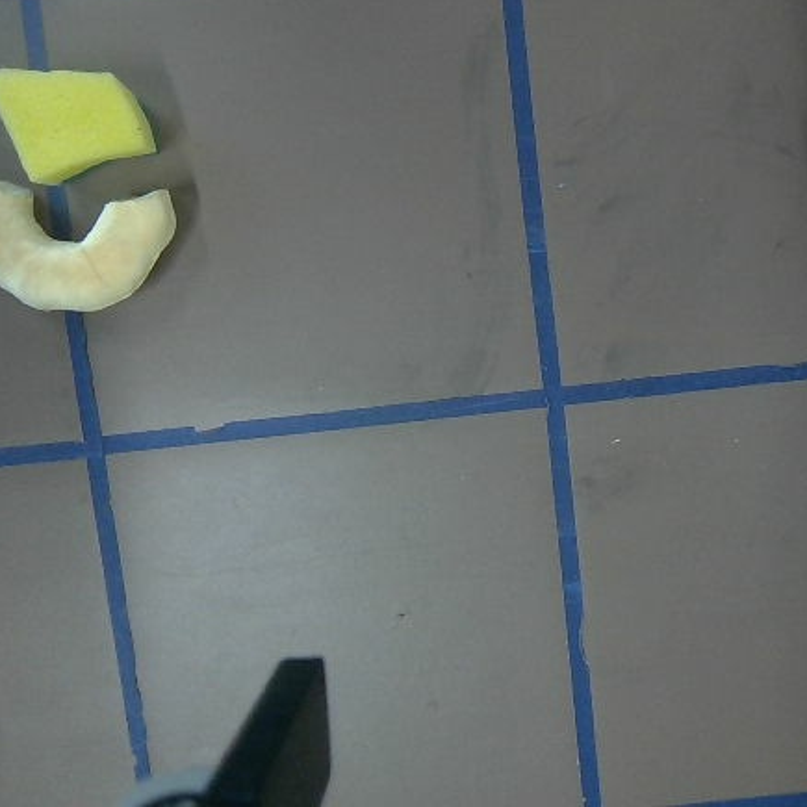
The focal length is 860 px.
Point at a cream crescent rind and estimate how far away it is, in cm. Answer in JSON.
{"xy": [65, 249], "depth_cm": 42.4}
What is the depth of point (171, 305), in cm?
44.9
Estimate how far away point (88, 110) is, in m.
0.415
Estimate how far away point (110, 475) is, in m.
0.457
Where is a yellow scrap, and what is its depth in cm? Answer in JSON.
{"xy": [71, 123], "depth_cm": 41.5}
